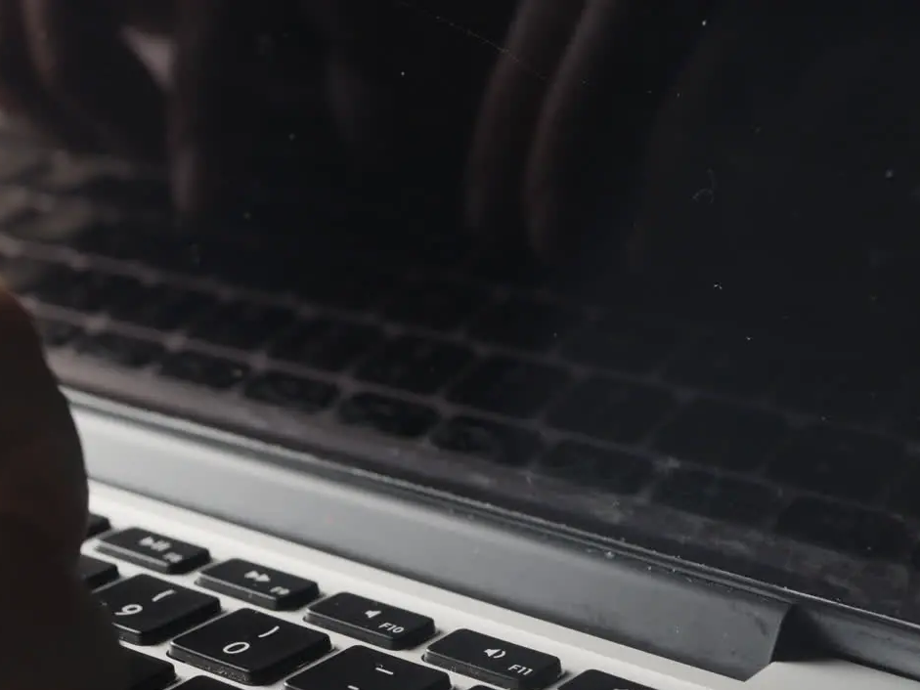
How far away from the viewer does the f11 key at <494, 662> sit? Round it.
0.28 m
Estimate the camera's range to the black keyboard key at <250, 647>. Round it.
0.28 m
